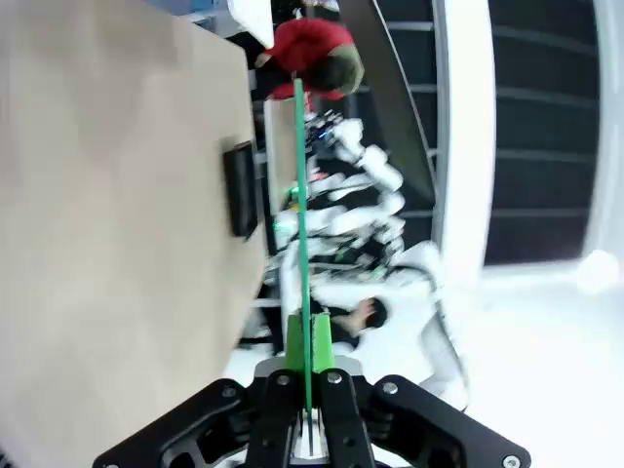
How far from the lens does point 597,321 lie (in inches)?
146.57

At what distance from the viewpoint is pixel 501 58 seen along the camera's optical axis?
3936 mm

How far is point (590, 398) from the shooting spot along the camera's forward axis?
2.718 meters

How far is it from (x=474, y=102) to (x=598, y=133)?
245.2cm

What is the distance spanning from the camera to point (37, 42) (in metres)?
0.174

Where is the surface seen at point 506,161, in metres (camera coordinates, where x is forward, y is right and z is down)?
(4.528, 2.838, -1.135)

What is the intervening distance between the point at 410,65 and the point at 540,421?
14.798 ft

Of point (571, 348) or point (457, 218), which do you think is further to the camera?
point (457, 218)

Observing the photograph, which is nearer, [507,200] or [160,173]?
[160,173]

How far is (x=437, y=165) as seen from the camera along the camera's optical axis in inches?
185.54

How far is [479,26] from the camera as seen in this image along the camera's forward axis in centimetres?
365.4

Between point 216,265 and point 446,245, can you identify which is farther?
point 446,245

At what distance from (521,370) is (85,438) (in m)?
4.319

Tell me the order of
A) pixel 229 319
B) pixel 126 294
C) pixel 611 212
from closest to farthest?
pixel 126 294 → pixel 229 319 → pixel 611 212

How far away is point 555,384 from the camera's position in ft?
10.004

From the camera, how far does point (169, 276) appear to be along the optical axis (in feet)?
1.360

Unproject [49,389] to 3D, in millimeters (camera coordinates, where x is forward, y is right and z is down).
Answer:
(190, -191, 109)

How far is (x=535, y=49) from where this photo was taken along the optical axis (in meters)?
3.798

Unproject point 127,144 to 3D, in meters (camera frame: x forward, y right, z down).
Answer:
(0.321, -0.190, -0.097)

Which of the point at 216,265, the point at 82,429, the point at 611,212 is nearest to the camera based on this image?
the point at 82,429

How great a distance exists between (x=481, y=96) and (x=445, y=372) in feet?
14.211

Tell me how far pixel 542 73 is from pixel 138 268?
5.577 meters

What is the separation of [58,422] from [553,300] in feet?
18.623
